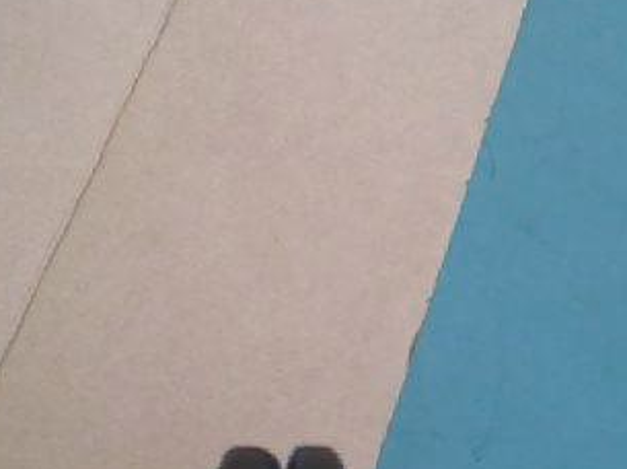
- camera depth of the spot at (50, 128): 273 mm.
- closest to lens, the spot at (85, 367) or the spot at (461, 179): The spot at (85, 367).
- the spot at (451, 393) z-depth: 275 mm.
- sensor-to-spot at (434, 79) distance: 308 mm.
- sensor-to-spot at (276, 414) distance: 261 mm.
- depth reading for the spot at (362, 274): 280 mm.
